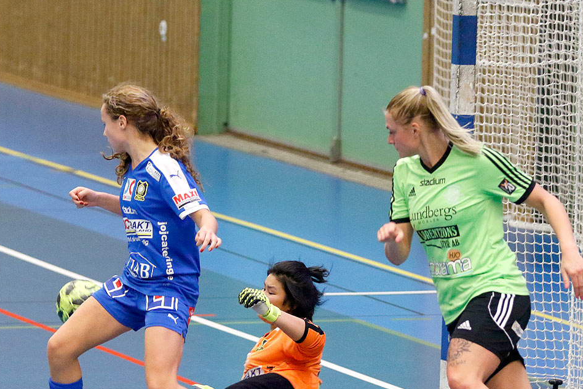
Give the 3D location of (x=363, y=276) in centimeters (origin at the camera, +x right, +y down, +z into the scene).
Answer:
(57, 66, 2243)

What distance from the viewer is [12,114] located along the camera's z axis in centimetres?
3788

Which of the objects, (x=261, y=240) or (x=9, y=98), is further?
(x=9, y=98)

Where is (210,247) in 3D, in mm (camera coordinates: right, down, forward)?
(-347, 225, 12013)

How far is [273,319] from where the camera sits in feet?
41.8

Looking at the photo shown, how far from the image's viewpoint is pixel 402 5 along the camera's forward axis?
30.3 meters

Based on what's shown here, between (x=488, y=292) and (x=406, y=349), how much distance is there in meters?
6.53

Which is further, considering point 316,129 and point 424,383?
point 316,129

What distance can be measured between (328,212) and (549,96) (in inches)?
431

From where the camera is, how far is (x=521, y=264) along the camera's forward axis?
21421 mm

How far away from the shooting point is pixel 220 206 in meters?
27.6

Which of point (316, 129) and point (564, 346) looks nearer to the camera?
point (564, 346)

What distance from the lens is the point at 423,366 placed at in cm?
1741

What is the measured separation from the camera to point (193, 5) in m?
35.9

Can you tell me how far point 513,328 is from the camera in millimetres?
11644

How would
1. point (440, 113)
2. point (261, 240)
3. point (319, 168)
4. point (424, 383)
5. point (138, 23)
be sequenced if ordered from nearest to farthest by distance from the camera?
point (440, 113)
point (424, 383)
point (261, 240)
point (319, 168)
point (138, 23)

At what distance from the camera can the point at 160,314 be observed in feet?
41.5

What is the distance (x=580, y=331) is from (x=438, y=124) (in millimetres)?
4254

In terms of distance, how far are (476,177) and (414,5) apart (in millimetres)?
18202

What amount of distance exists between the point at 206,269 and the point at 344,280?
1109 millimetres

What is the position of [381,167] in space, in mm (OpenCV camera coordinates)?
(1012, -301, 31493)

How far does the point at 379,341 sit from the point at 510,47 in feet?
7.00

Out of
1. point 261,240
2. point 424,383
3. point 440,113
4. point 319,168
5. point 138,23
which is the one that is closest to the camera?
point 440,113
